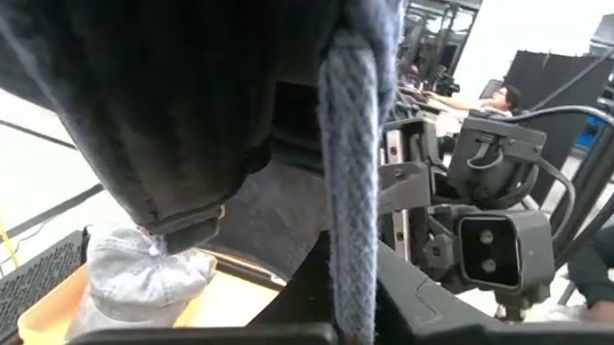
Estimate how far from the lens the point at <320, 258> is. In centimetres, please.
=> It's about 8.6cm away.
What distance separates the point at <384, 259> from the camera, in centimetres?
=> Its depth is about 8.4cm.
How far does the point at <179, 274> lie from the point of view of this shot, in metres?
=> Roughly 0.547m from the viewpoint.
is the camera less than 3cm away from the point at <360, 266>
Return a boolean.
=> false
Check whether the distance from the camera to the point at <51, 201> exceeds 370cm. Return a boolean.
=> false
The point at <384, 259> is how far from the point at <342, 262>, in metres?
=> Estimated: 0.022m.
